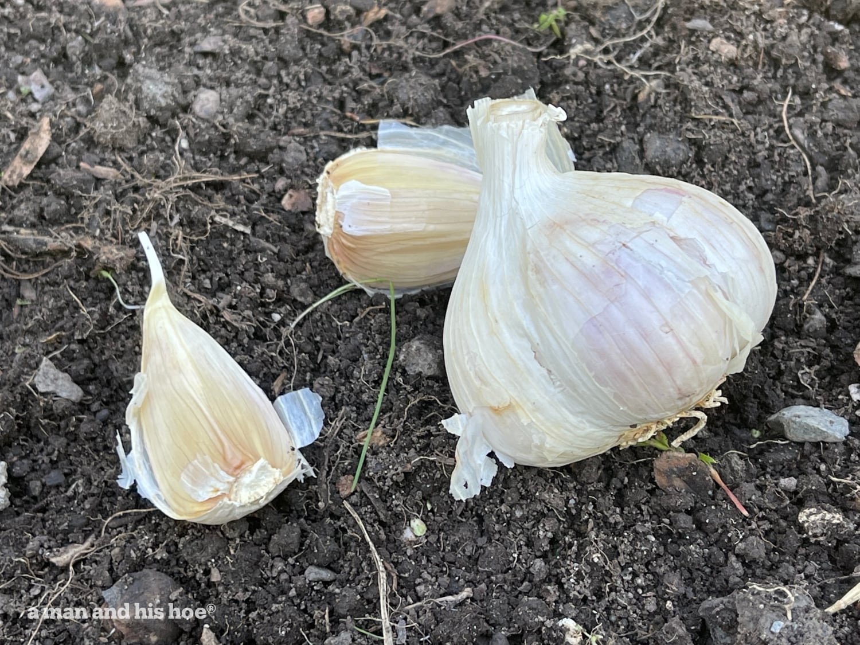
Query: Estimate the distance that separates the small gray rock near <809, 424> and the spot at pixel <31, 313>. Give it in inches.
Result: The Euclidean distance from the small gray rock near <809, 424> to the spot at pixel <31, 313> measures 5.2 inches.
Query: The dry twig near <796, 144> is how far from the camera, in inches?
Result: The dry twig near <796, 144> appears at a camera distance of 7.5 inches.
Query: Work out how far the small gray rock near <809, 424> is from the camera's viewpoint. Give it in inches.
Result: From the lens, the small gray rock near <809, 424> is about 6.5 inches away.
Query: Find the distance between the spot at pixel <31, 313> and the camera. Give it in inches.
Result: The depth at the spot at pixel <31, 313> is 7.3 inches.
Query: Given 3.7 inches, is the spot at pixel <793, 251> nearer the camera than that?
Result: no
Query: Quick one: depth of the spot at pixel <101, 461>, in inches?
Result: From the lens, the spot at pixel <101, 461> is about 6.8 inches away.
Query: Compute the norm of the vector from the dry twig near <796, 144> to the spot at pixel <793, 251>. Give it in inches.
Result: Measured point to point, the dry twig near <796, 144> and the spot at pixel <793, 251> are 0.9 inches apart.
